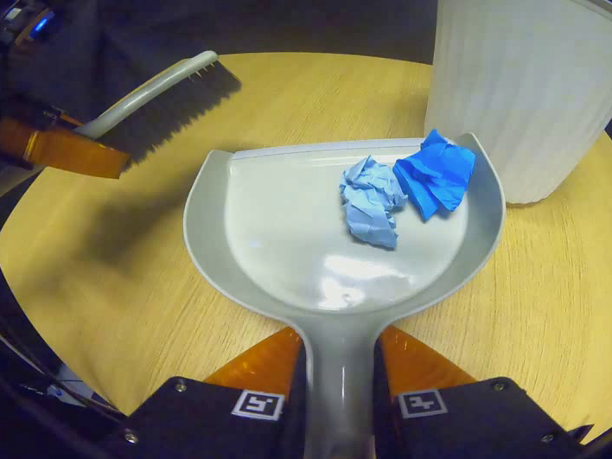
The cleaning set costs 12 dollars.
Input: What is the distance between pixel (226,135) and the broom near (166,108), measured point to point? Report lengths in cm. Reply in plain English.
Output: Around 19.5 cm, point to point.
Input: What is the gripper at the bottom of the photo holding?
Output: It is holding the handle of a pale grey dustpan.
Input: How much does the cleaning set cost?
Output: 12 dollars
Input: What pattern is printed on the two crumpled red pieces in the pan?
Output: The crumpled pieces are blue, not red, and no printed pattern is visible on them.
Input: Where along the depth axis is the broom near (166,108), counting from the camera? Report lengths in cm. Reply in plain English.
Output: About 15.5 cm.
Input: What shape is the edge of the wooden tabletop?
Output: Curved, as if round
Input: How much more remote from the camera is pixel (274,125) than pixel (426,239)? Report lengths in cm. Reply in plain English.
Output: Roughly 18.3 cm.
